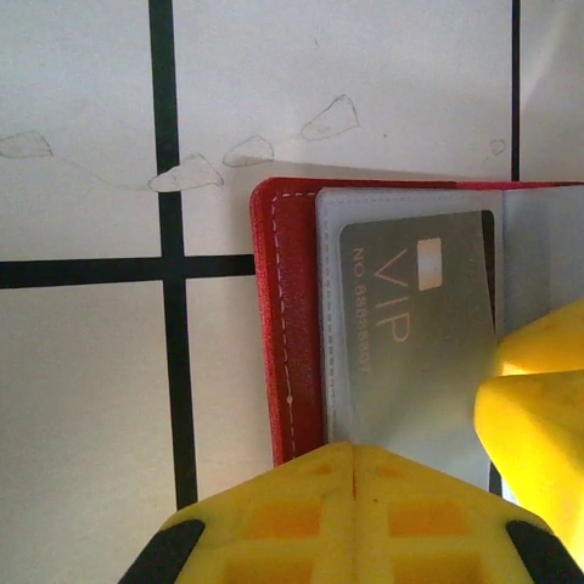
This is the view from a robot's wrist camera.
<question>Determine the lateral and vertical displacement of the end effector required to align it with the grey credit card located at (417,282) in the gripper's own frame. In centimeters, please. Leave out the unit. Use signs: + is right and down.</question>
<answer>1.5, -2.9</answer>
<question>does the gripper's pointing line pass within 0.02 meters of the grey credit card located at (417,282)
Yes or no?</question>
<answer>no</answer>
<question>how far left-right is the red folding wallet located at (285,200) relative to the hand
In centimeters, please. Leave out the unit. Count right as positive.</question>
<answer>-1.1</answer>
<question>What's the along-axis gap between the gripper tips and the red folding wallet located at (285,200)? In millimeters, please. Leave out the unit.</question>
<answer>15</answer>
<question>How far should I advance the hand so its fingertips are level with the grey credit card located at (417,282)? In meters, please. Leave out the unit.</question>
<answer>0.024</answer>
